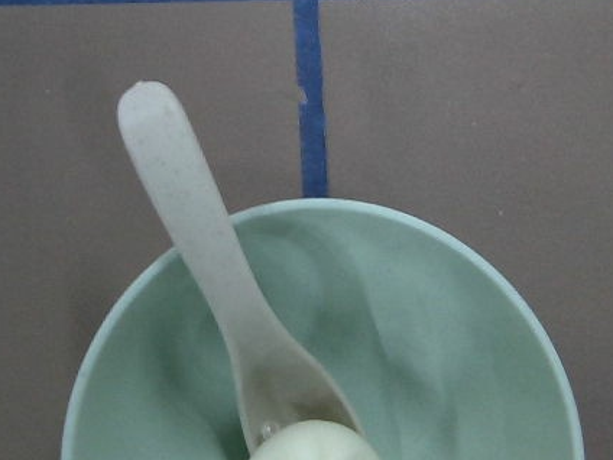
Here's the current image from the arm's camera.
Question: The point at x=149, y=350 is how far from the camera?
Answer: Estimated at 20.2 cm.

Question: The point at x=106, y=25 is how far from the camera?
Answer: Estimated at 24.7 cm.

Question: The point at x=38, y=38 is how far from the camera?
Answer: Estimated at 24.4 cm.

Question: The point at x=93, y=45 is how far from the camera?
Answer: Estimated at 24.5 cm.

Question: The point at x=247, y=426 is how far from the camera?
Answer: Estimated at 21.7 cm.

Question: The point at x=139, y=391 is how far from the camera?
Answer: Estimated at 20.1 cm.

